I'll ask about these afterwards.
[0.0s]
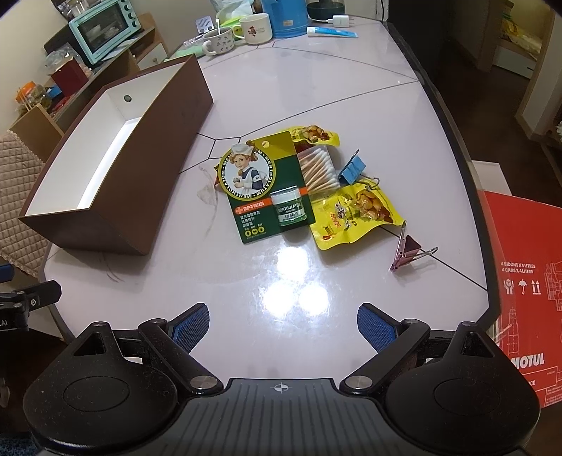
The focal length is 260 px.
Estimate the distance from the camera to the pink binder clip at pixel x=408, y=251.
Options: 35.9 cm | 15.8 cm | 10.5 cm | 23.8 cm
23.8 cm
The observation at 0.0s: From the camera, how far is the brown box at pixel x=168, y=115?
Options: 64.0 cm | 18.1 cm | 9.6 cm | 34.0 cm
34.0 cm
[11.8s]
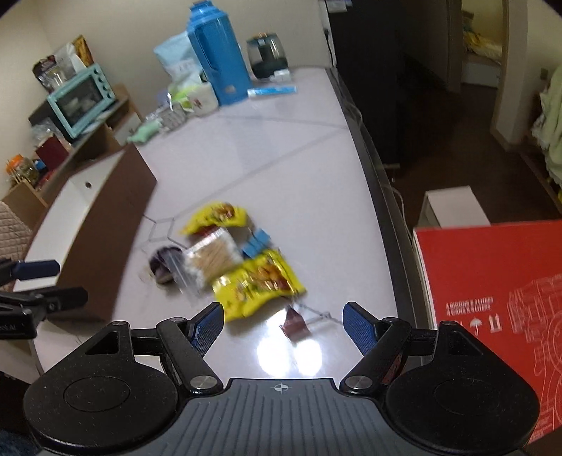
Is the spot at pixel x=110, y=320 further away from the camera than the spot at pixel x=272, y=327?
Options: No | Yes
Yes
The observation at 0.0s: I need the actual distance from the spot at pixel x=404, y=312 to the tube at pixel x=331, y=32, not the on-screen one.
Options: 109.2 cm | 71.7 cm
71.7 cm
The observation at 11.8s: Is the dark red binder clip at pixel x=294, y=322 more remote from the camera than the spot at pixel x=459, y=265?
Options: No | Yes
No
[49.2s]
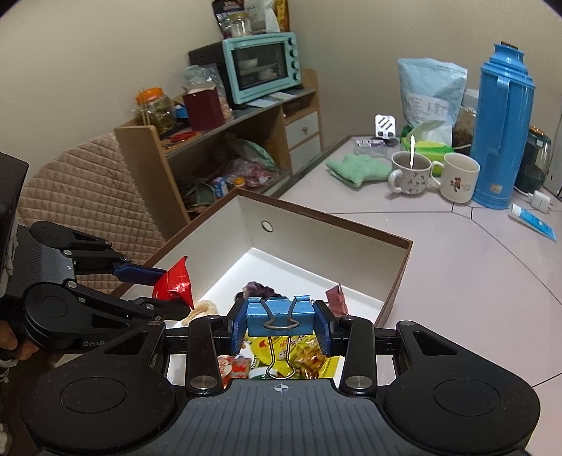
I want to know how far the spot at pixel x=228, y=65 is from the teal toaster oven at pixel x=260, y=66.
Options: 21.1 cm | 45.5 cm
21.1 cm
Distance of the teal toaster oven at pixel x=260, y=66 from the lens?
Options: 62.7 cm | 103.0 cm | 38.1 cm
103.0 cm
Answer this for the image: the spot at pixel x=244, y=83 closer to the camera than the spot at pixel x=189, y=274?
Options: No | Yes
No
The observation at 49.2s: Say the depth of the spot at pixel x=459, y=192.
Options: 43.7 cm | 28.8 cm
43.7 cm
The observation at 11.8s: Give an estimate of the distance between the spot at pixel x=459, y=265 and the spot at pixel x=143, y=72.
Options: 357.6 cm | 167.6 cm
167.6 cm
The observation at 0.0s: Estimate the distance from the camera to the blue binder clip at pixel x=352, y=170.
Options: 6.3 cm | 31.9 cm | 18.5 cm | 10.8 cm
31.9 cm
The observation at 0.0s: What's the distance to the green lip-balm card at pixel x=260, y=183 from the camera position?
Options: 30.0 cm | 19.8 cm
30.0 cm
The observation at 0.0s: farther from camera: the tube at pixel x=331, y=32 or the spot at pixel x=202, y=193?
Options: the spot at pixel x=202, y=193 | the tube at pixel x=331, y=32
the tube at pixel x=331, y=32
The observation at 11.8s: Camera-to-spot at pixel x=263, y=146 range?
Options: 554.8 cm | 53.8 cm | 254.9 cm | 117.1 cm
53.8 cm
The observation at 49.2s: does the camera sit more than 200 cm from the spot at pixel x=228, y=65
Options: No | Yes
No
